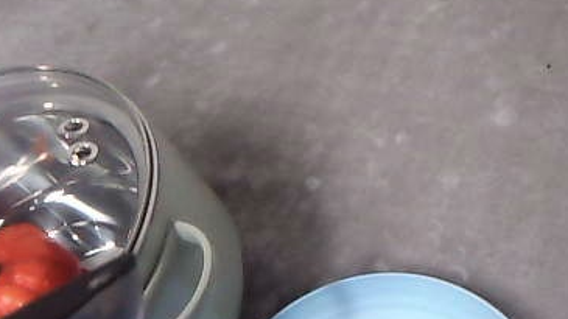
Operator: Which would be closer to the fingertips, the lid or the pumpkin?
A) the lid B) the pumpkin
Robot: B
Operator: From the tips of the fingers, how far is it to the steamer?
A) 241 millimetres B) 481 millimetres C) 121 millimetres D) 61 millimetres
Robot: A
